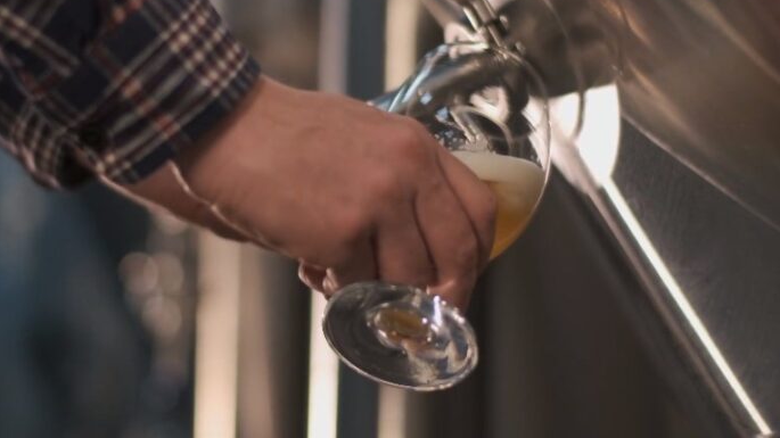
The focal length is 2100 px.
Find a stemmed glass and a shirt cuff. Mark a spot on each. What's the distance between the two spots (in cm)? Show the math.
Stemmed glass: at (501, 157), depth ≈ 91.8 cm
Shirt cuff: at (154, 83), depth ≈ 88.1 cm
Gap across the image ≈ 15.3 cm
Depth gap = 91.8 - 88.1 = 3.7 cm
Total distance = √(gap across the image² + depth gap²) = √(15.3² + 3.7²) = 15.7 cm
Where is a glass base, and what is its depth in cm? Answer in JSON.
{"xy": [400, 336], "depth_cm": 87.0}
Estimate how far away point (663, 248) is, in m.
0.932
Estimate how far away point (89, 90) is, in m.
0.881
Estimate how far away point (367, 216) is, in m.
0.882
